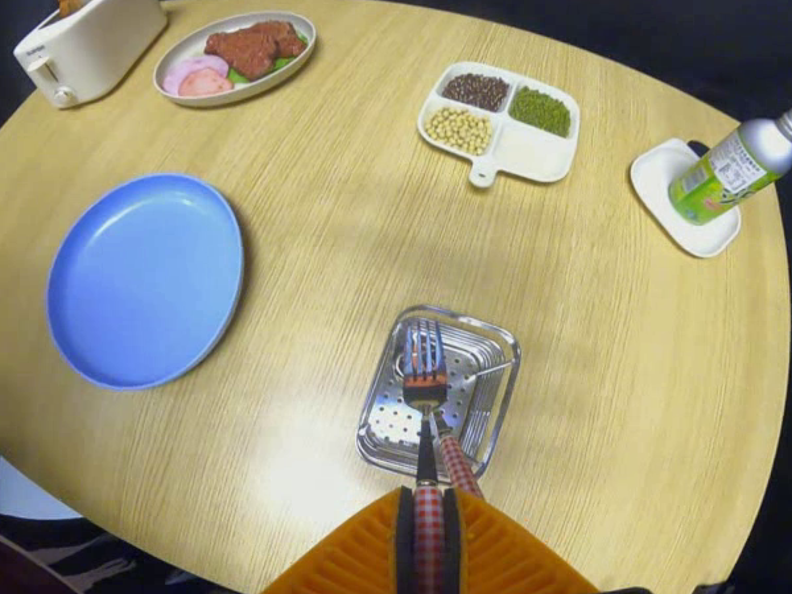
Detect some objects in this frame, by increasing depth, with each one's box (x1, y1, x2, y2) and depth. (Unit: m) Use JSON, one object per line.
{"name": "blue plate", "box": [46, 174, 244, 389], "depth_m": 0.308}
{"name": "metal tray", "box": [356, 305, 520, 478], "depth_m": 0.320}
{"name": "white divided plate", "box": [417, 62, 581, 187], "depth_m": 0.366}
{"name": "white divided plate", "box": [630, 139, 741, 257], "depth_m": 0.385}

